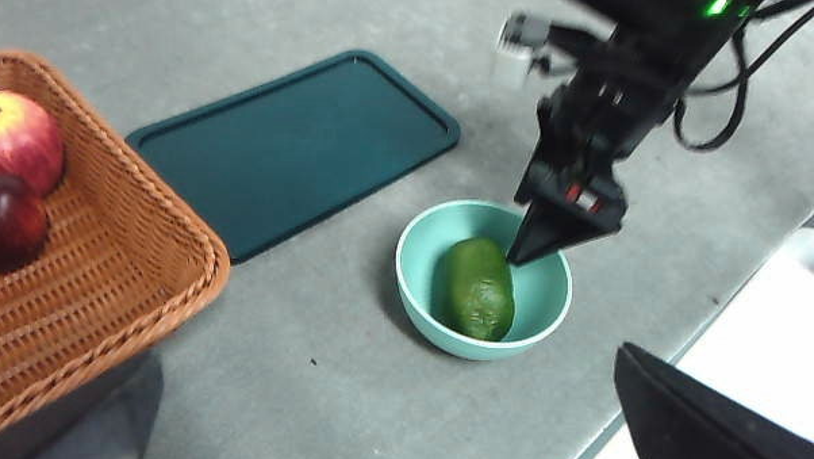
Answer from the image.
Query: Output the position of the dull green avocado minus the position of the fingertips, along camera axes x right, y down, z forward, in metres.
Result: (0.058, 0.030, 0.291)
